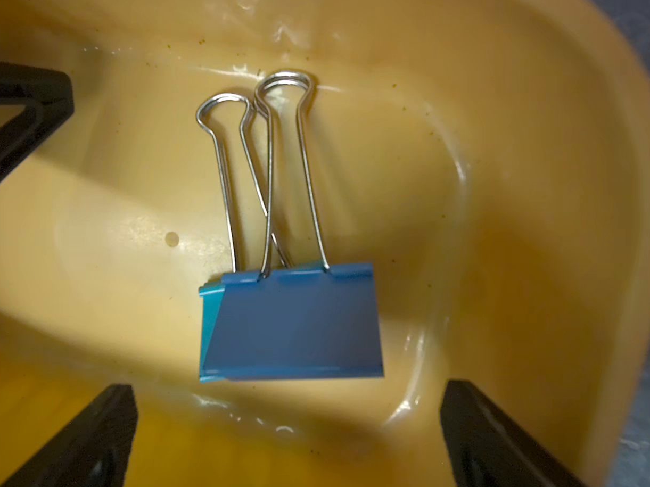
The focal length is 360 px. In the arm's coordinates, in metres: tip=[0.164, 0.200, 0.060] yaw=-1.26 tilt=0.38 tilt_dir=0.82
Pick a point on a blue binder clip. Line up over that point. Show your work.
Blue binder clip: at (294, 324)
Where the gripper would land: (310, 321)
Offset right in the picture ≈ -0.002 m
Offset up in the picture ≈ 0.009 m
Picture right, in the arm's axes = (cos(yaw), sin(yaw)) = (cos(-1.26), sin(-1.26)) = (0.306, -0.952)
Picture up, in the arm's axes = (-sin(yaw), cos(yaw)) = (0.952, 0.306)
Move = offset right · picture right + offset up · picture up = -0.002 · (0.306, -0.952) + 0.009 · (0.952, 0.306) = (0.008, 0.005) m
Goal = tip + move = (0.164, 0.200) + (0.008, 0.005) = (0.172, 0.205) m
Length of the move = √(0.008² + 0.005²) = 0.009 m
Lined up to begin with (within 0.02 m)? 0.009 < 0.02, so yes
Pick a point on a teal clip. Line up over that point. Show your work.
Teal clip: at (209, 324)
Where the gripper would land: (310, 321)
Offset right in the picture ≈ -0.035 m
Offset up in the picture ≈ 0.004 m
Picture right, in the arm's axes = (cos(yaw), sin(yaw)) = (cos(-1.26), sin(-1.26)) = (0.306, -0.952)
Picture up, in the arm's axes = (-sin(yaw), cos(yaw)) = (0.952, 0.306)
Move = offset right · picture right + offset up · picture up = -0.035 · (0.306, -0.952) + 0.004 · (0.952, 0.306) = (-0.007, 0.035) m
Goal = tip + move = (0.164, 0.200) + (-0.007, 0.035) = (0.157, 0.235) m
Length of the move = √((-0.007)² + 0.035²) = 0.036 m
Lined up to begin with (within 0.02 m)? 0.036 ≥ 0.02, so no
